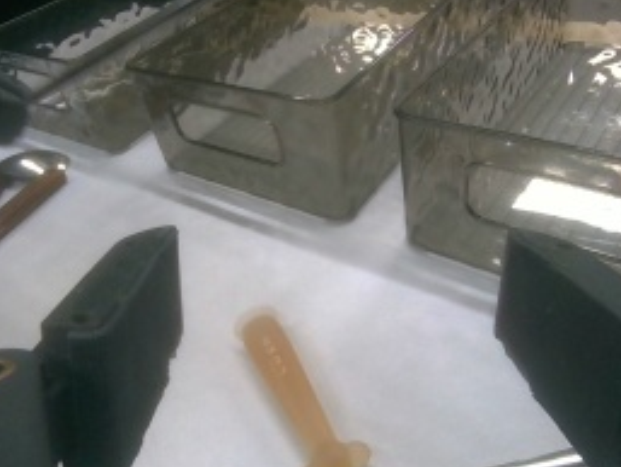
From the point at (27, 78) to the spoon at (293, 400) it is 13.1 inches.
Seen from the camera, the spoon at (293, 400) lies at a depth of 8.1 inches.
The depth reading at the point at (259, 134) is 12.3 inches.
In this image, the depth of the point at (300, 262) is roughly 10.9 inches.
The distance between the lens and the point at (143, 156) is 15.0 inches.
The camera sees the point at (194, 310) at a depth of 10.3 inches.
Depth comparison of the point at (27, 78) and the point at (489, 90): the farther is the point at (27, 78).
